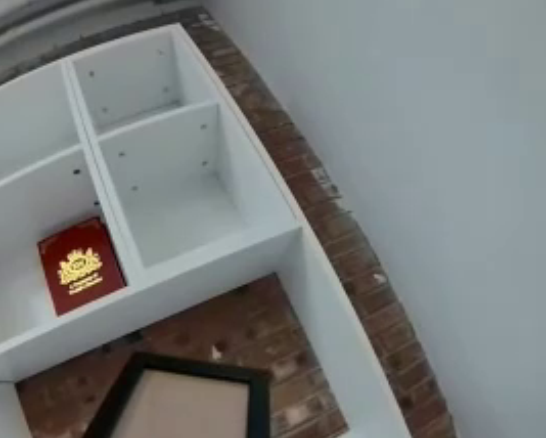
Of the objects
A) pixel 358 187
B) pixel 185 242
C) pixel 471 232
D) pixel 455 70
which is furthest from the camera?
pixel 358 187

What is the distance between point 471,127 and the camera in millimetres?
555

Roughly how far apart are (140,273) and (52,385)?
0.49 metres

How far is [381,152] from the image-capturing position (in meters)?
0.80

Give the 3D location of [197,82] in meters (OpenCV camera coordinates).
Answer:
(-0.177, -0.344, 0.772)

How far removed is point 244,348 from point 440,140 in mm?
652

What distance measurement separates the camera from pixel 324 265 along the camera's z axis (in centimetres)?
54.0

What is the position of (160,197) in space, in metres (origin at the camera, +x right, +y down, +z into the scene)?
(-0.299, -0.067, 0.822)

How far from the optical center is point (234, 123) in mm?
660

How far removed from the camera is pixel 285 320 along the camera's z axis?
0.79m

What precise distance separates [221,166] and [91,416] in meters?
0.73

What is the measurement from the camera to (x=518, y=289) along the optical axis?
525 mm

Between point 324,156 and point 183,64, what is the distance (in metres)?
0.50

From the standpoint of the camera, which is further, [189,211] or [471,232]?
[189,211]

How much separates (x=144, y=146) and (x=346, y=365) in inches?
24.76

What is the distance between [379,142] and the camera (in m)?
0.79

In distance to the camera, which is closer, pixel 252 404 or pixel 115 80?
pixel 252 404

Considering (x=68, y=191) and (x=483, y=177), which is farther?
(x=68, y=191)

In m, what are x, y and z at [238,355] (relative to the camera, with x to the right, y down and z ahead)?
(-0.084, 0.340, 0.728)

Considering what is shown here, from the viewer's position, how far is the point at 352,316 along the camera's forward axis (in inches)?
19.88

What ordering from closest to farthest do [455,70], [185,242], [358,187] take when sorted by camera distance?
[455,70], [185,242], [358,187]

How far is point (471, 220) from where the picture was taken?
605 millimetres

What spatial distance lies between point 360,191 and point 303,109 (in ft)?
1.10
